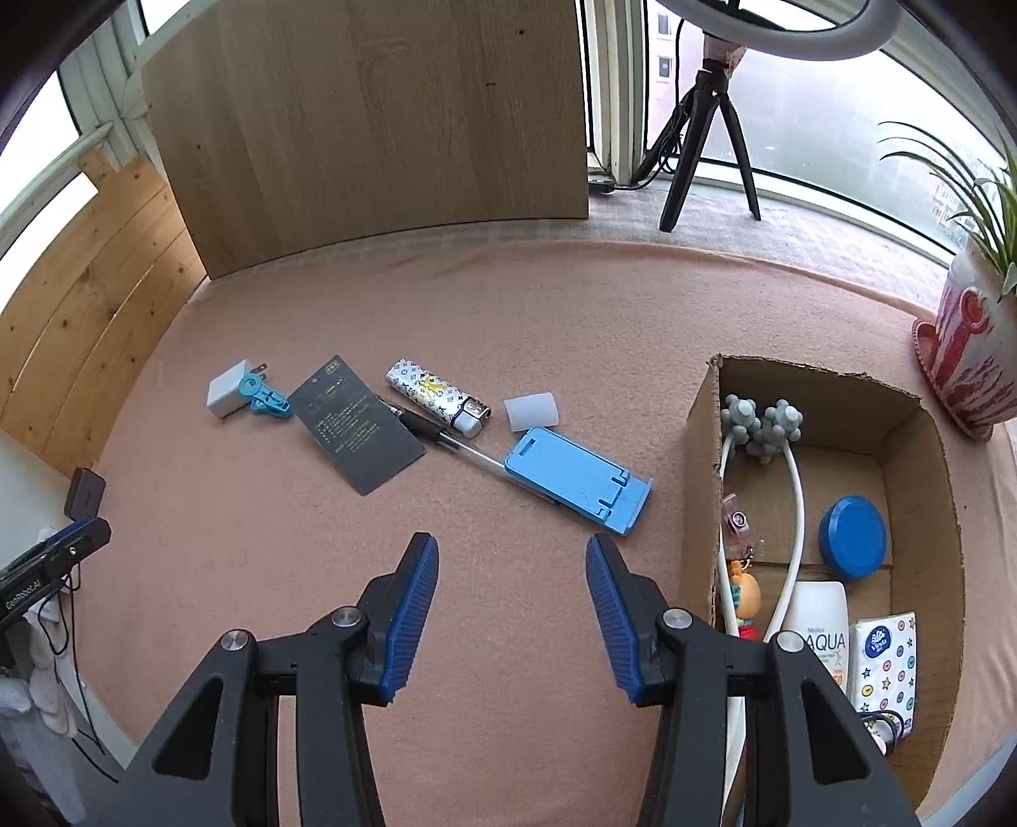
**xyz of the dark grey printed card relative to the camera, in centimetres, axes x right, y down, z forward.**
(-10.0, -1.2, 24.1)

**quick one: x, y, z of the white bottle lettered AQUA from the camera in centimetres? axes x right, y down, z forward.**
(14.7, 8.8, 12.7)

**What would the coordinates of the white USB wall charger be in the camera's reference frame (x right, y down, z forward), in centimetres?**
(-23.6, -4.2, 26.6)

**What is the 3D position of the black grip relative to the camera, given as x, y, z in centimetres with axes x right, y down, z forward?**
(-4.3, -0.2, 23.5)

